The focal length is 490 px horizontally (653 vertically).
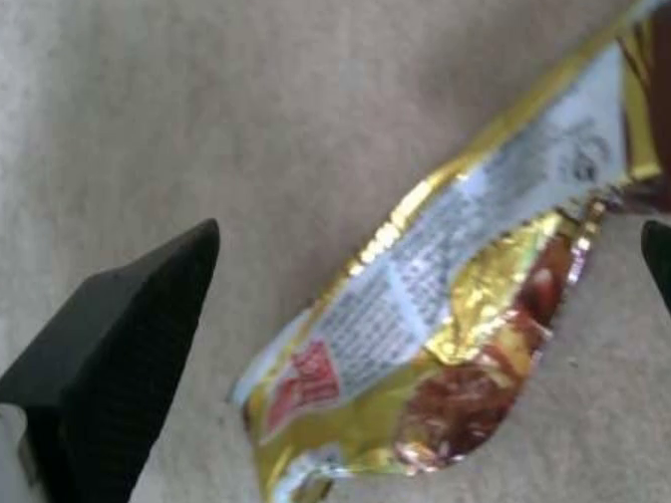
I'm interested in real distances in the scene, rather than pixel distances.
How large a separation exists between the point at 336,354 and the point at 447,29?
0.121 meters

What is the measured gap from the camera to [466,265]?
0.192 meters

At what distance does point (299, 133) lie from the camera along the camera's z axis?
0.246 meters

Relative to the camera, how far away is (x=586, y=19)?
15.8cm

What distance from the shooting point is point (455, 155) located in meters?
0.195

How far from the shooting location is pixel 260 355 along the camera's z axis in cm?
27.7

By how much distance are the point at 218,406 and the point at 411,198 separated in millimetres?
173

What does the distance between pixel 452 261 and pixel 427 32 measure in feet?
0.236

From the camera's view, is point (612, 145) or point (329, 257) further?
point (329, 257)

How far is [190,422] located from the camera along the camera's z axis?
0.327m

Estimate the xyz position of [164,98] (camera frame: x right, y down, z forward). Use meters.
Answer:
(-0.099, -0.068, 0.294)

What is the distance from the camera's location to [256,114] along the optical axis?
262 mm

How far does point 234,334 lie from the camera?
293 millimetres

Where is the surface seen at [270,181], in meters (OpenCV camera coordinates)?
(-0.033, -0.028, 0.262)

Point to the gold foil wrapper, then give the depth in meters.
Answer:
(466,285), 0.192 meters

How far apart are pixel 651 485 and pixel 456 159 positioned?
0.114m

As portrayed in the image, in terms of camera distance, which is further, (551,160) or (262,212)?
(262,212)

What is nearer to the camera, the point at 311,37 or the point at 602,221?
the point at 602,221
